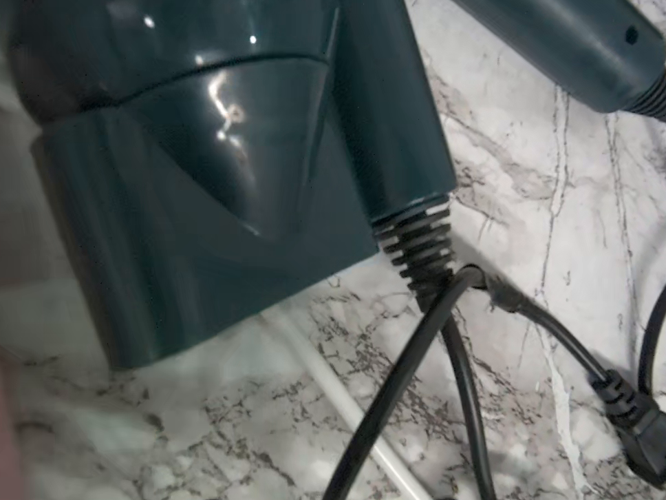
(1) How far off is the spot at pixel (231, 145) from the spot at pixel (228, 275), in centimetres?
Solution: Looks like 2.2cm.
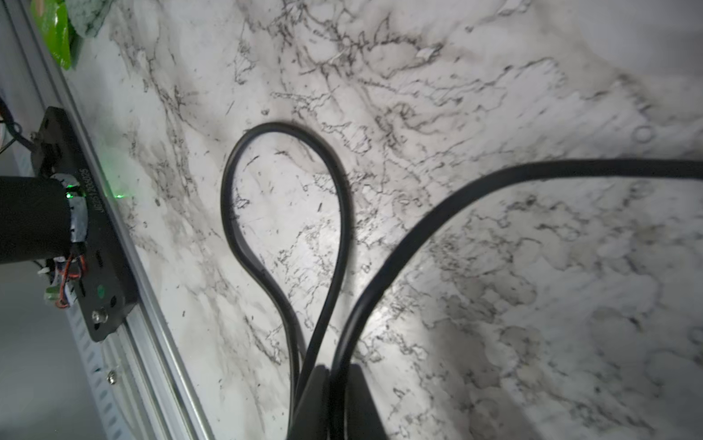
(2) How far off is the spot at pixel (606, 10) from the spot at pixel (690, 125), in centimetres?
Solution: Looks like 4.1cm.
